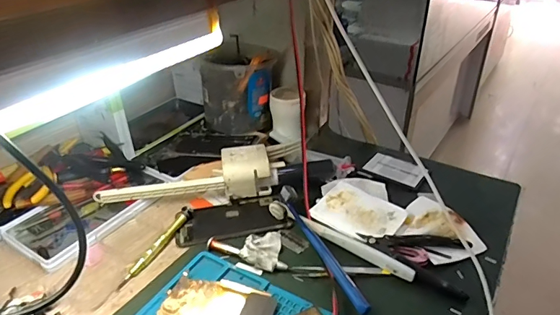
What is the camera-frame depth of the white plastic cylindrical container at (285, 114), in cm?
65.7
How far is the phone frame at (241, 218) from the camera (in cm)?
51.7
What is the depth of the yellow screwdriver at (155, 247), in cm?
47.8
